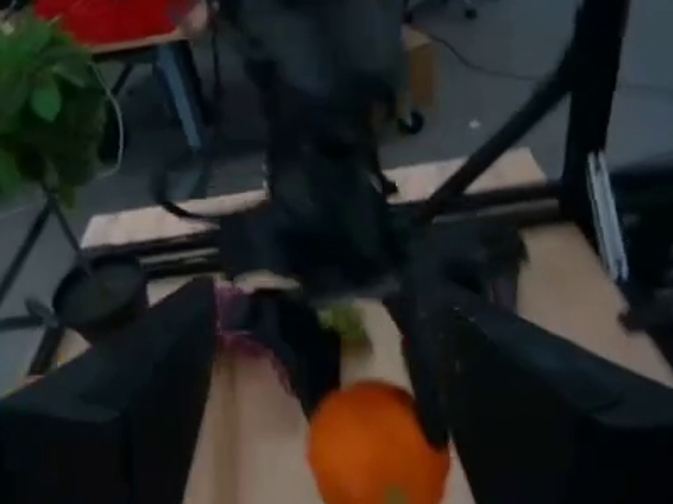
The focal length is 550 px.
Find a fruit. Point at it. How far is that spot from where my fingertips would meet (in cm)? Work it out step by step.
Where the fingertips would meet: pixel (327, 307), depth ≈ 11.0 cm
Fruit: pixel (381, 471), depth ≈ 23.7 cm
Ahead = object depth − fingertip depth = 23.7 − 11.0 = 12.7 cm
Right of the fingertips ≈ 3.5 cm
Down from the fingertips ≈ 9.4 cm
Straight-line distance = √(ahead² + right² + down²) = √(12.7² + 3.5² + 9.4²) = 16.2 cm
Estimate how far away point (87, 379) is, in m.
0.064
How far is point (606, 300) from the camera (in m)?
0.641
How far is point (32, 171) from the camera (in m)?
0.538
